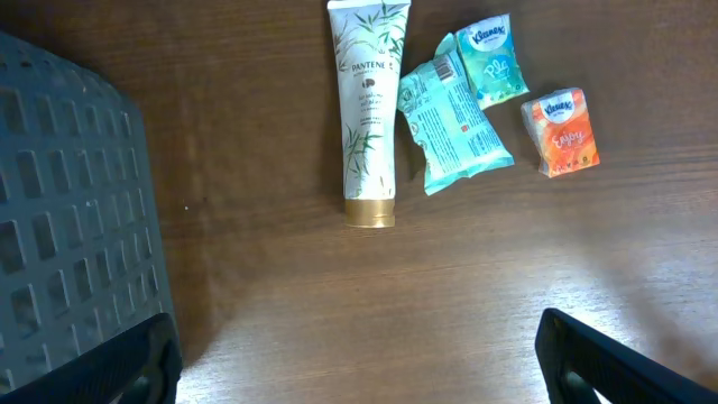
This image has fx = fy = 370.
With a horizontal ruler's zero at the left edge of the photo, which has the larger reading, the orange pack at (565, 132) or the teal wipes pack at (456, 118)? Answer: the orange pack
Suppose someone mistakenly exchanged the positions of the small Kleenex pack at (493, 58) and the Pantene tube. Would the Pantene tube end up on the left or right of the small Kleenex pack at (493, 58) from this camera's view? Answer: right
For the orange pack at (565, 132) to have a larger x coordinate than the Pantene tube, which way must the x-axis increase across the image: left or right? Answer: right
